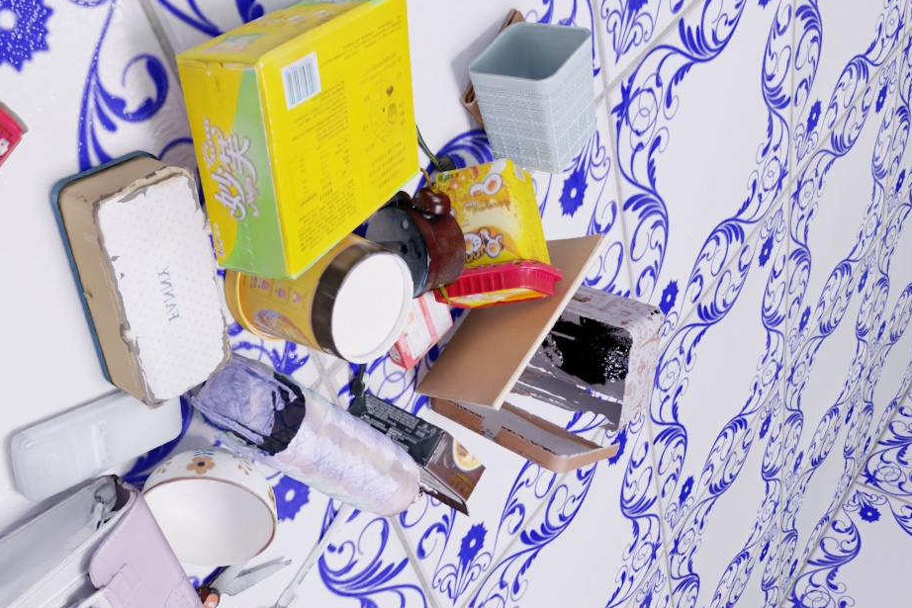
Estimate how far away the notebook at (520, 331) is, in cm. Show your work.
Edge pixels: (567, 238), (455, 402)
Actual size ≈ 20.6 cm
Size in the image = √((567 − 455)² + (402 − 238)²) = 199 px
Focal length ≈ 910 px
Distance = focal length × actual size ÷ size in the image = 910 × 20.6 ÷ 199 = 94.2 cm
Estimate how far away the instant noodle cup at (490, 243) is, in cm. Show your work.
Edge pixels: (496, 159), (496, 304)
Actual size ≈ 13.9 cm
Size in the image = 304 − 159 = 145 px
Distance = focal length × actual size ÷ size in the image = 910 × 13.9 ÷ 145 = 87.2 cm
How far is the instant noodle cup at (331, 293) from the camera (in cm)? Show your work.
Edge pixels: (225, 272), (406, 323)
Actual size ≈ 15.3 cm
Size in the image = √((406 − 225)² + (323 − 272)²) = 188 px
Distance = focal length × actual size ÷ size in the image = 910 × 15.3 ÷ 188 = 74.1 cm
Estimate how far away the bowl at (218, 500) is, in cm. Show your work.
Edge pixels: (144, 497), (275, 497)
Actual size ≈ 10.7 cm
Size in the image = 275 − 144 = 131 px
Distance = focal length × actual size ÷ size in the image = 910 × 10.7 ÷ 131 = 74.3 cm
